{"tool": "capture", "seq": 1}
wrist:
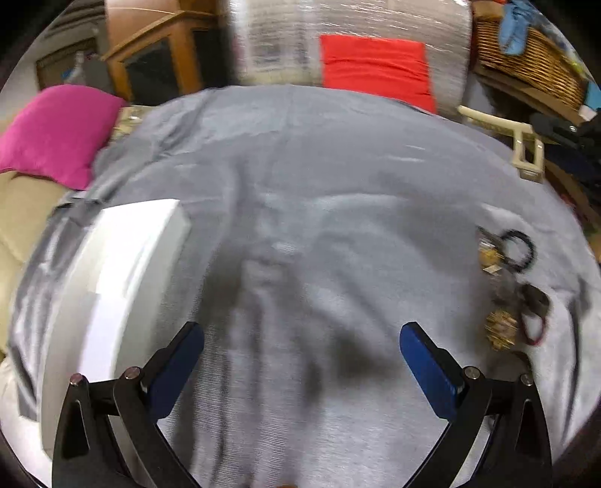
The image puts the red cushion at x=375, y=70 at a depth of 553 millimeters.
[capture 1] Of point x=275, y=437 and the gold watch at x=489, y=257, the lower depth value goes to point x=275, y=437.
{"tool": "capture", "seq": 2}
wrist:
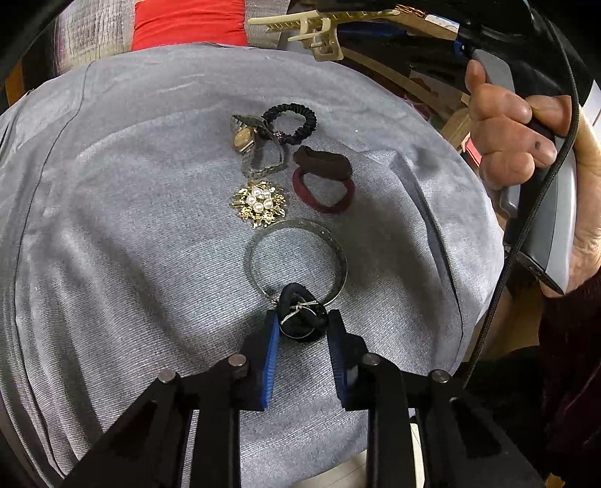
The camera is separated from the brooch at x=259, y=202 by 153 millimeters.
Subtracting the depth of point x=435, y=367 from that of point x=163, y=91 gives 95 millimeters.
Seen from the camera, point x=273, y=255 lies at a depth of 146 millimeters.
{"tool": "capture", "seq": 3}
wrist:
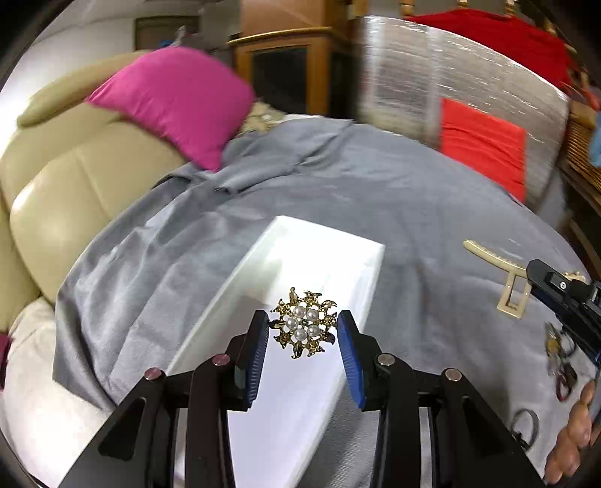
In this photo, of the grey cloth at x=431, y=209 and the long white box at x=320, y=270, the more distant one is the grey cloth.
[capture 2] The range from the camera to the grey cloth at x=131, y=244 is 125 millimeters.
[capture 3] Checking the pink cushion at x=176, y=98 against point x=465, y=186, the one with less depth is the pink cushion at x=176, y=98.
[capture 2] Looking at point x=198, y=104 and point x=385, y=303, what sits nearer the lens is point x=385, y=303.
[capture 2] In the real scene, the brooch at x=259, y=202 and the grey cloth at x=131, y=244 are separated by 95 millimeters, point to point.
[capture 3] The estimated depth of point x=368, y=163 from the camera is 522 millimeters.
